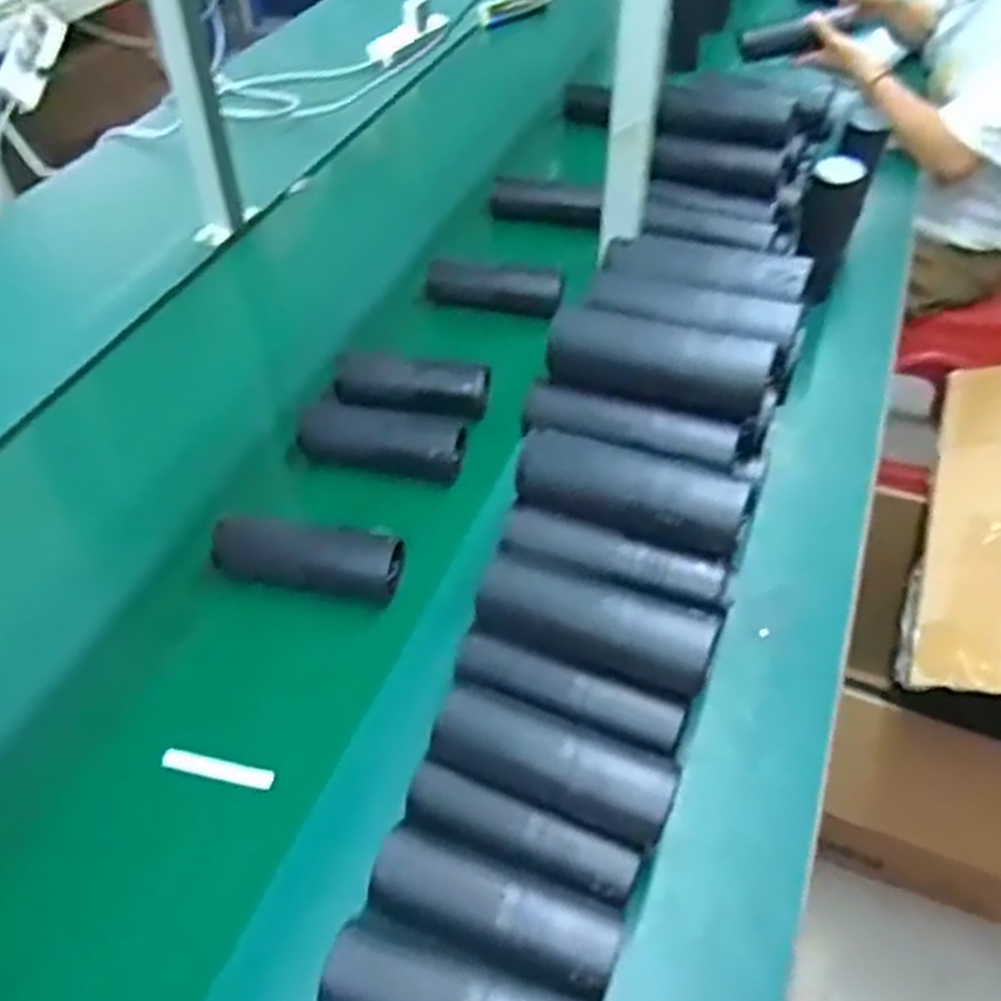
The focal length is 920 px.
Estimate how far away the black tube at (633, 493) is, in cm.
64.1
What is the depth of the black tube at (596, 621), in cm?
61.9
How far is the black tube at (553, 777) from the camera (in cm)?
60.4
